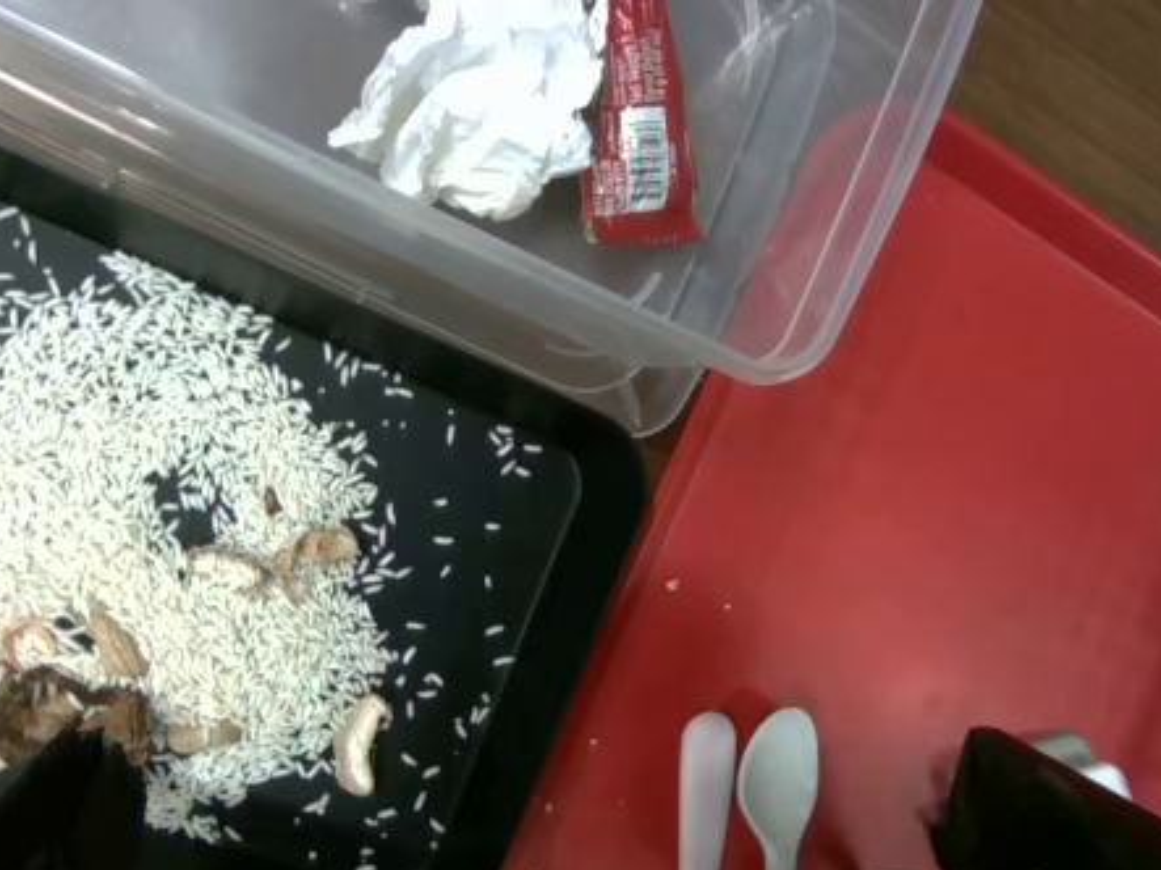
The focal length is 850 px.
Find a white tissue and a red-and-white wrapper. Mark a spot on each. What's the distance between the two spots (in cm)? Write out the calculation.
White tissue: pixel (467, 121), depth ~ 26.0 cm
Red-and-white wrapper: pixel (640, 174), depth ~ 27.9 cm
Offset in the image plane ~ 5.6 cm
Depth offset = 27.9 - 26.0 = 1.9 cm
Total distance = sqrt(offset in the image plane**2 + depth offset**2) = sqrt(5.6**2 + 1.9**2) = 5.9 cm
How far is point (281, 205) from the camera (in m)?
0.269
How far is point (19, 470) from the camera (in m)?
0.258
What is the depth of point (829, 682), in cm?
33.1
